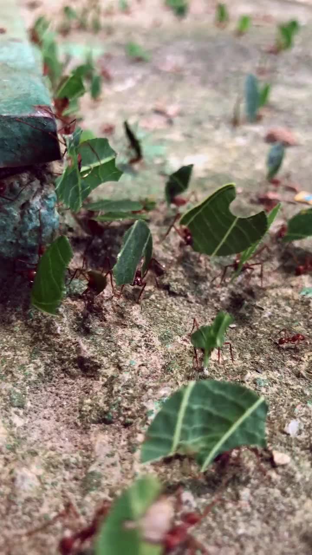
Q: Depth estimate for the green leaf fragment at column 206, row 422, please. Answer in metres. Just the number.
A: 0.106
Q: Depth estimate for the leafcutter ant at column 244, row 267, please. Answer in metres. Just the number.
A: 0.140
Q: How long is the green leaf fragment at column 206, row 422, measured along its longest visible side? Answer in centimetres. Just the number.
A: 1.8
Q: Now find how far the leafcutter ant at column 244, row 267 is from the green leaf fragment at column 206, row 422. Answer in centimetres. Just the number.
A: 4.2
